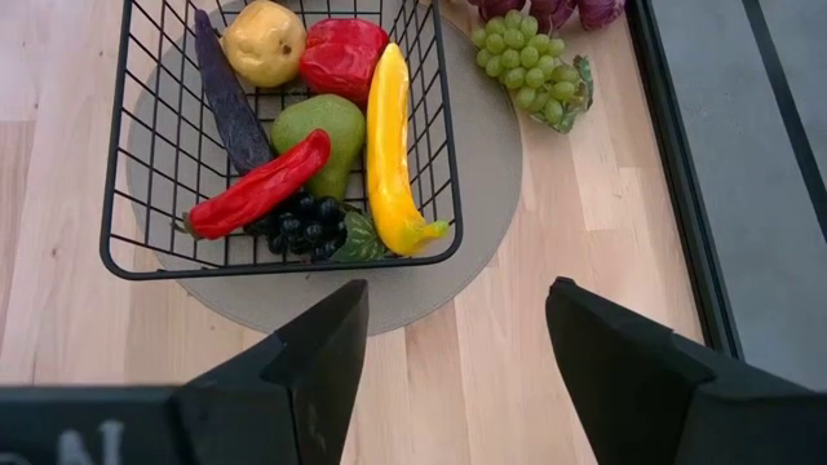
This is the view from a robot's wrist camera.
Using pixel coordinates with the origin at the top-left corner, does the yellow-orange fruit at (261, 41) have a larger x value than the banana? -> no
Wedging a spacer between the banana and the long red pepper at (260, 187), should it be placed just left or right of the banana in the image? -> left
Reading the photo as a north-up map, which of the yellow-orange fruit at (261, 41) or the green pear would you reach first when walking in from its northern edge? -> the yellow-orange fruit
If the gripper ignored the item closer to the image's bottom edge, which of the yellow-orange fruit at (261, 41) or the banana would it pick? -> the yellow-orange fruit
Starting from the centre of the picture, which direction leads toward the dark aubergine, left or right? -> left
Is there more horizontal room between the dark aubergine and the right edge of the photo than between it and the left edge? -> yes
